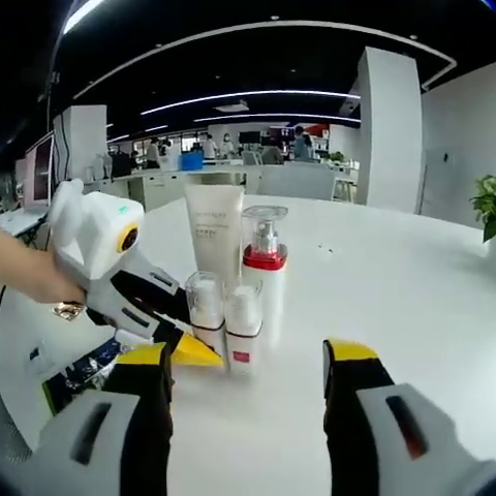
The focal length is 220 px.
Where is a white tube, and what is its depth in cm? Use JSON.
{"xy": [213, 206], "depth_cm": 19.7}
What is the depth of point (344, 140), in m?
4.906
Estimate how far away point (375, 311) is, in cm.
28.7
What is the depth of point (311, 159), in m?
3.556
